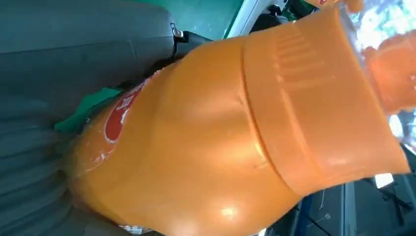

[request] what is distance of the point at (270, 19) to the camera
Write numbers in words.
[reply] eighty-three centimetres
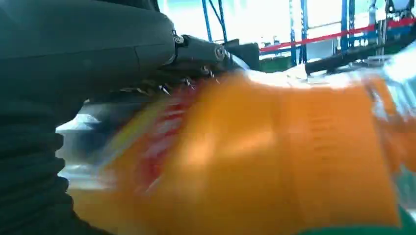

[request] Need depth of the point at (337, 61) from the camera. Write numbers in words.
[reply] seventy-two centimetres
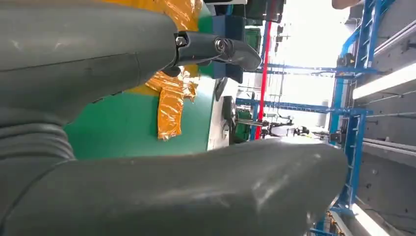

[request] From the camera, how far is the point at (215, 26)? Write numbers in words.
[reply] eighty-four centimetres
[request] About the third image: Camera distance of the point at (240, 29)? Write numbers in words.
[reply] eighty-one centimetres
